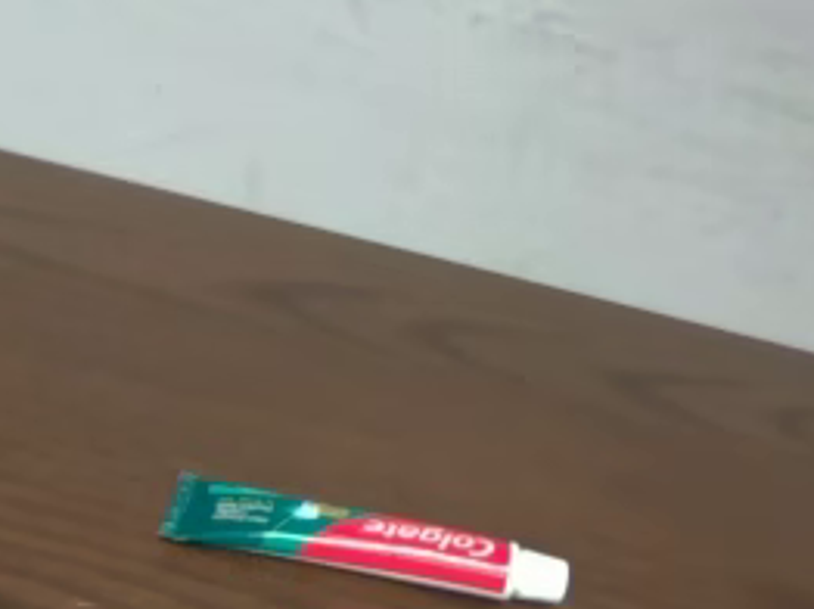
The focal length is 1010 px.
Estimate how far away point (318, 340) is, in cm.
50.4
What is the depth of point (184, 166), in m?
0.60
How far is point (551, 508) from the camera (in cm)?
43.4
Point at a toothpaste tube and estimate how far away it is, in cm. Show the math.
Location: (234, 517)
Opposite edges: (173, 505), (565, 586)
Apparent span = sqrt((565 - 173)^2 + (586 - 505)^2) = 400 px
Real span ≈ 14.6 cm
Depth = focal length * real span / apparent span = 1010 * 14.6 / 400 = 36.9 cm
